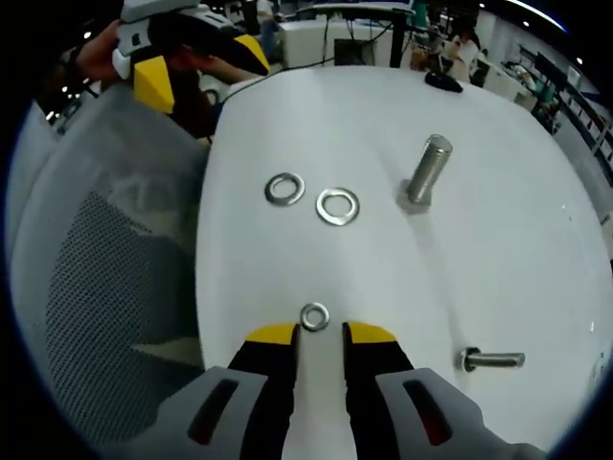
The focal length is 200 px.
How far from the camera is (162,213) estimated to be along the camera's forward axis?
0.522 feet

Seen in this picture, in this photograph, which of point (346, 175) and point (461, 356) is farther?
point (346, 175)

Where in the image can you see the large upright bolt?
(426,172)

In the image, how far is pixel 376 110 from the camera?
0.234 m

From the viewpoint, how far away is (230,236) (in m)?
0.159

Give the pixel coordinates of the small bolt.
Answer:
(492, 360)

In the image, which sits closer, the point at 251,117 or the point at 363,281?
the point at 363,281

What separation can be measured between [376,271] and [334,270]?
0.099ft

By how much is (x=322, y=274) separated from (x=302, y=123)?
187 millimetres

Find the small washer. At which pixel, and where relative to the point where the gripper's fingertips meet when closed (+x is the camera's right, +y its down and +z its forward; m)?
[314, 317], offset (-0.003, -0.007, 0.001)

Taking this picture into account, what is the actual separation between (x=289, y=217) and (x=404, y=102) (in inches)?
10.67

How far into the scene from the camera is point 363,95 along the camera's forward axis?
0.258 meters

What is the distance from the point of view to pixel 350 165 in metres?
0.185

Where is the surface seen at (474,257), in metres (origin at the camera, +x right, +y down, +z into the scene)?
(0.138, 0.019, 0.134)

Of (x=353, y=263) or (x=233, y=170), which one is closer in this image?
(x=353, y=263)

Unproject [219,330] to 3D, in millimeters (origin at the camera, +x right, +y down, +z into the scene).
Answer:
(-68, 69, 124)

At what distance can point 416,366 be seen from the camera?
10.3cm

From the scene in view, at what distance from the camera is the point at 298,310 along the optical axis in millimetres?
129

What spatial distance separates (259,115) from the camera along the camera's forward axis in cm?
24.4

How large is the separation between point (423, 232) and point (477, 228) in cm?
6.5
